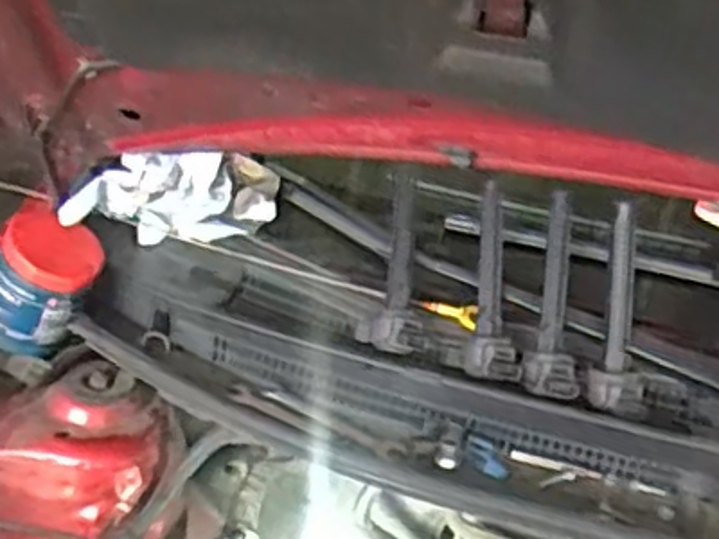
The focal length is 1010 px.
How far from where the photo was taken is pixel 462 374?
887 millimetres

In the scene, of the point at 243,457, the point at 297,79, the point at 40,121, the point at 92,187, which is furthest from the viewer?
the point at 243,457

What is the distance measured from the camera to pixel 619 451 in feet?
2.801

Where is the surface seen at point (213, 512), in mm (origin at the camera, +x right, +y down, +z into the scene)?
(-171, 285, 1176)

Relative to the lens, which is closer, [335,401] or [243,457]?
[335,401]

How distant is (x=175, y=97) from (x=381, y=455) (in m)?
0.349

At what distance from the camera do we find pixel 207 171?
99.6cm

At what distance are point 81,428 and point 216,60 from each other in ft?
1.365

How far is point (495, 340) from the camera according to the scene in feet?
2.890

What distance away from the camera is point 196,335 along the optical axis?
0.945m

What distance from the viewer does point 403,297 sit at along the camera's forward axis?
0.912 metres

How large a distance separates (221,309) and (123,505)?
0.216 m

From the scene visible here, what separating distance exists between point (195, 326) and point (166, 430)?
14.0 centimetres

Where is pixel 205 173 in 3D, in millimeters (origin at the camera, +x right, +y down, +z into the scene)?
(-153, -96, 998)

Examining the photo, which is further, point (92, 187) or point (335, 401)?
point (92, 187)

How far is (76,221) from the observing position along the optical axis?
3.195 ft

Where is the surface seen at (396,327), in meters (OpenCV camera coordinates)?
(0.033, 0.052, 0.898)

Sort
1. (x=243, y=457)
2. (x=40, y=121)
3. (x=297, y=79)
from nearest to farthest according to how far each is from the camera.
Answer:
1. (x=297, y=79)
2. (x=40, y=121)
3. (x=243, y=457)

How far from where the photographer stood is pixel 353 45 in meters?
0.732

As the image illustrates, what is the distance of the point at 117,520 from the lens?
96.7 centimetres

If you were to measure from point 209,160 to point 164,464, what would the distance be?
1.005 feet

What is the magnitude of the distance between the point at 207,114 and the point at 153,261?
0.604 feet

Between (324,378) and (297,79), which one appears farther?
(324,378)
